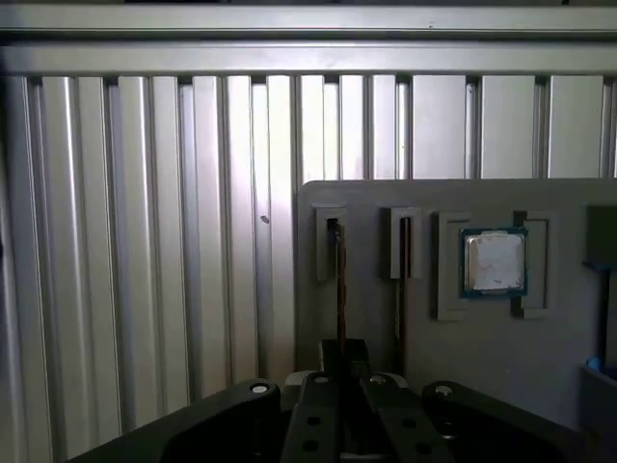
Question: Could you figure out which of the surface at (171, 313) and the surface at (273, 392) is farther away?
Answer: the surface at (171, 313)

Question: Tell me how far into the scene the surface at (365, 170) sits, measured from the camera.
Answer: ~8.3 inches

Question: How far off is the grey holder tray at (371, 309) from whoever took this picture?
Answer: ~8.2 inches

